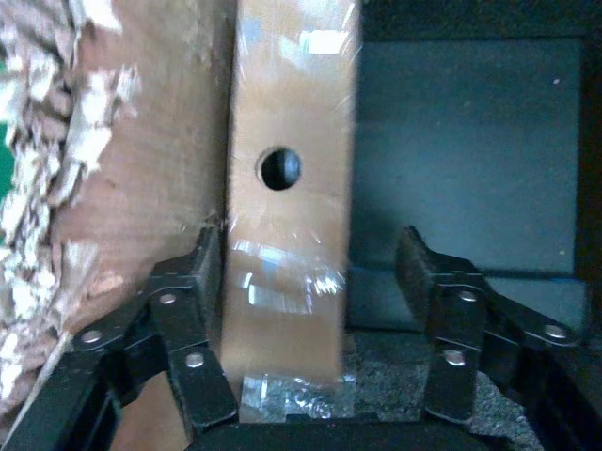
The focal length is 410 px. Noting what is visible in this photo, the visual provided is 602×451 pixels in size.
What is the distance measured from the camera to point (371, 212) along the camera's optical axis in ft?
1.034

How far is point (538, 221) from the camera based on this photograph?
0.304 m

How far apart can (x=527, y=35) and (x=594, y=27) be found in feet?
0.131

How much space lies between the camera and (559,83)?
0.980ft

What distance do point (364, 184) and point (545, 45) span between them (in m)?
0.159

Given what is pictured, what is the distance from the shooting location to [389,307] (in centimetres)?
30.6

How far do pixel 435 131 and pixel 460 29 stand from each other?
7.2 centimetres

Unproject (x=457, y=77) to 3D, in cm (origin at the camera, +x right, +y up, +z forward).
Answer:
(11.4, 10.8, 30.4)

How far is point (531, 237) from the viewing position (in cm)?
30.5

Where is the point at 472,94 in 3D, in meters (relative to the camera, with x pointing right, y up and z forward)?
(0.125, 0.096, 0.304)

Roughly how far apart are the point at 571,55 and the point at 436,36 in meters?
0.094

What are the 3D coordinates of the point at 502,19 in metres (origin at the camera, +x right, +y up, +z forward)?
(0.137, 0.140, 0.284)

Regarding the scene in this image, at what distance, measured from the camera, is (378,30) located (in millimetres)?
305

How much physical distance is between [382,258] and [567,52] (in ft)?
0.643

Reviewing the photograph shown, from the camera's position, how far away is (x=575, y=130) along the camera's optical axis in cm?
29.9

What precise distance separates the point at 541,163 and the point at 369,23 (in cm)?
16.1

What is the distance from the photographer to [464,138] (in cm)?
30.6

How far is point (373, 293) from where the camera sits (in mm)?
307
